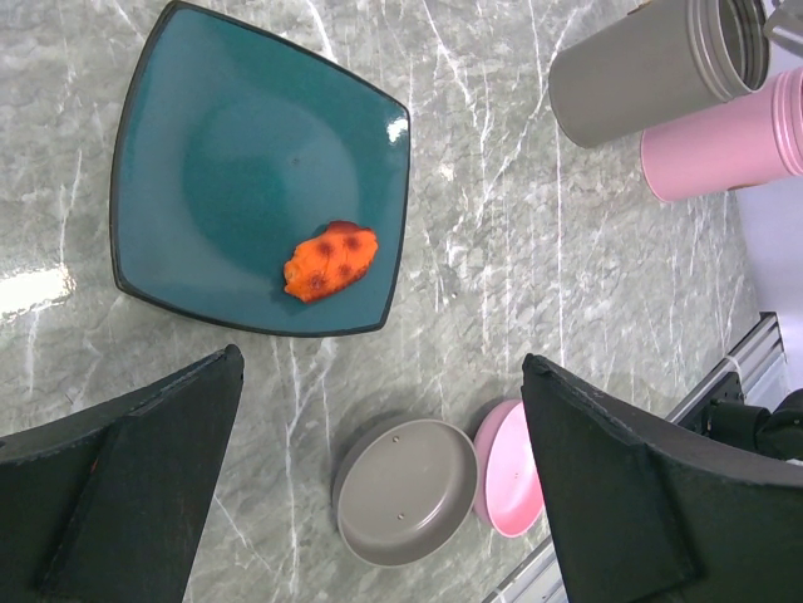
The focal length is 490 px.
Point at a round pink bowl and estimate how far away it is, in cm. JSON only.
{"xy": [508, 501], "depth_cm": 43.0}
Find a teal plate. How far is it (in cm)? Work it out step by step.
Location: (252, 143)
Edges: (115, 144), (405, 208)
Size in the image = √((405 − 115)² + (208 − 144)²) = 297 px
Real size ≈ 18.7 cm
Depth = focal length × real size / size in the image = 490 × 18.7 / 297 = 30.9 cm
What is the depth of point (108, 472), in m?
0.083
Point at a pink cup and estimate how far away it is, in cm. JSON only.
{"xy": [743, 143], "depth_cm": 50.3}
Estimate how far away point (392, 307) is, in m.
0.377
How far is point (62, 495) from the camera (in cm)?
7.2
